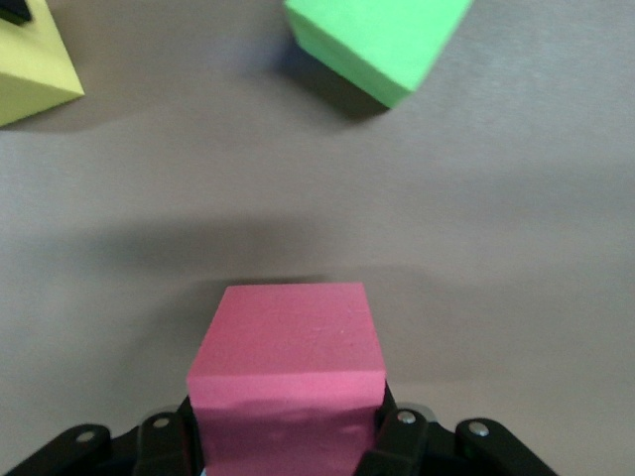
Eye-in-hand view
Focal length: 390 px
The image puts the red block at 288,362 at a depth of 115 millimetres.
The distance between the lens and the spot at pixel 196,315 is 229 millimetres.
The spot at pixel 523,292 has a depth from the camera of 220 millimetres.
